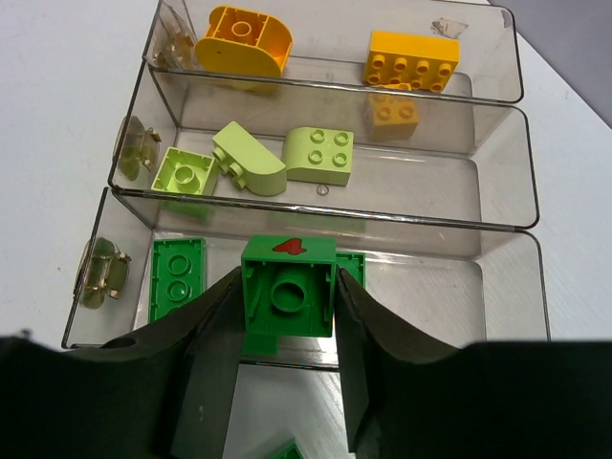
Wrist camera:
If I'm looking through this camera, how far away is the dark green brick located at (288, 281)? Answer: 14 cm, roughly.
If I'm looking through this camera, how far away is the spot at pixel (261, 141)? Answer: 27 cm, roughly.
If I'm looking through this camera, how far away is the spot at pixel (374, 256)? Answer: 25 cm, roughly.
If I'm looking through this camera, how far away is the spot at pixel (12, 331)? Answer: 23 cm, roughly.
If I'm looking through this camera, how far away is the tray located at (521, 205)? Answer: 21 cm, roughly.
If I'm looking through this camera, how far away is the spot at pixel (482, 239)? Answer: 21 cm, roughly.
